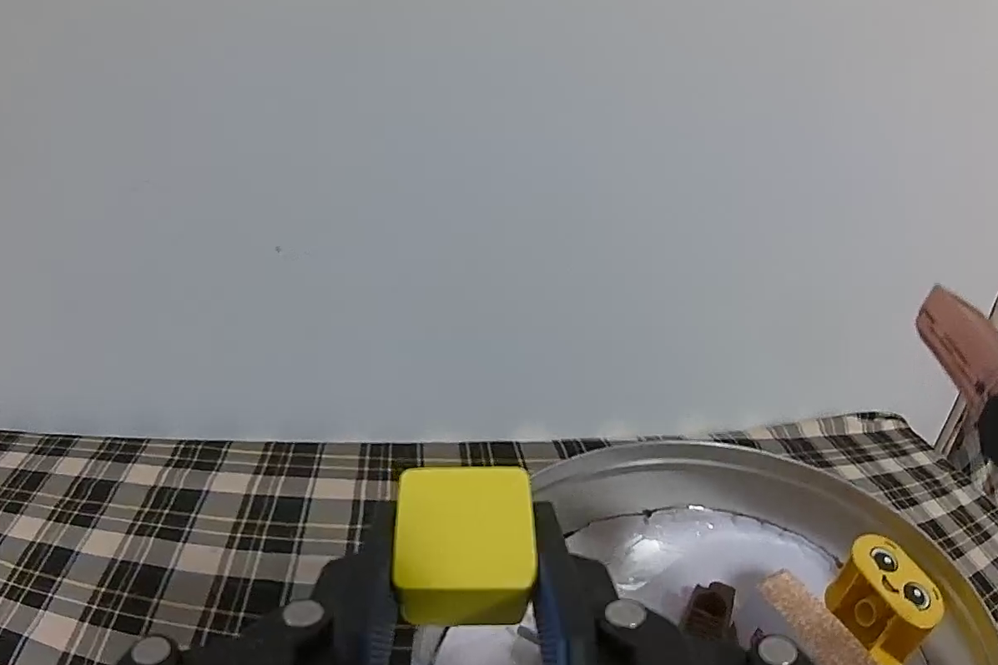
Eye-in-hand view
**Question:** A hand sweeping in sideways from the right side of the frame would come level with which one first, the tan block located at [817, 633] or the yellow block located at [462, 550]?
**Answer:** the tan block

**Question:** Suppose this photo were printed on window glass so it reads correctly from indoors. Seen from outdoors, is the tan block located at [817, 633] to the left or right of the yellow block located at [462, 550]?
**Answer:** left

